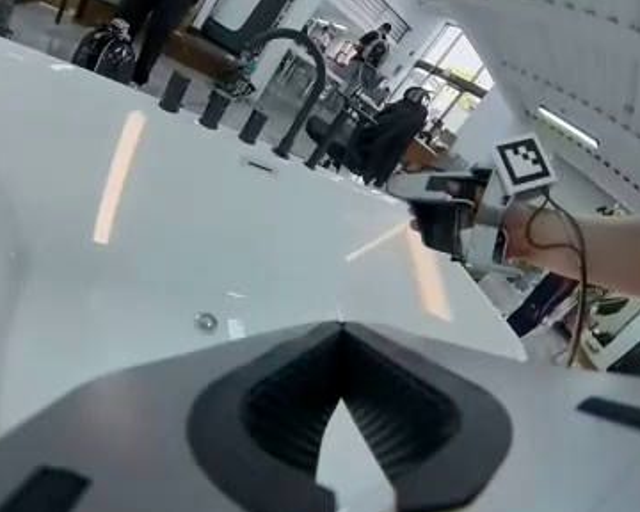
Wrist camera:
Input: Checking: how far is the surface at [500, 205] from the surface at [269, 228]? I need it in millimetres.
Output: roughly 595 mm
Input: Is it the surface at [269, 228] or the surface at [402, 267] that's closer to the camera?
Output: the surface at [269, 228]
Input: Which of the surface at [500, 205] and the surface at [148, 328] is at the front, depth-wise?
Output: the surface at [500, 205]
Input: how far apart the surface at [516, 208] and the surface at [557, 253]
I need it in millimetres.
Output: roughly 71 mm
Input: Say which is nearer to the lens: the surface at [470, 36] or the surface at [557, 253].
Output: the surface at [557, 253]
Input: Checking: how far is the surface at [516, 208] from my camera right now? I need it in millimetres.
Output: roughly 250 mm
